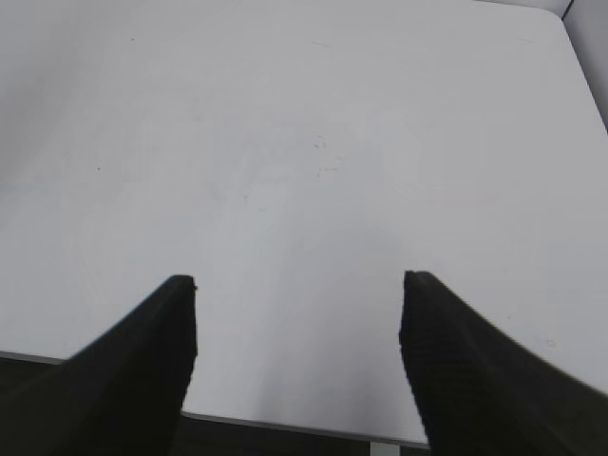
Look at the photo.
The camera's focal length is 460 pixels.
what is distance of the spot at pixel (x=78, y=21) to the camera
Give it in mm. Digits only. -> 585
depth of the spot at pixel (x=211, y=102)
Give it in mm. Digits only. -> 510
Which of the spot at pixel (x=71, y=105) and the spot at pixel (x=542, y=389) is at the greater distance from the camera? -> spot at pixel (x=71, y=105)
Give me the depth of the spot at pixel (x=210, y=211). Give it in mm. Digits only. -> 422
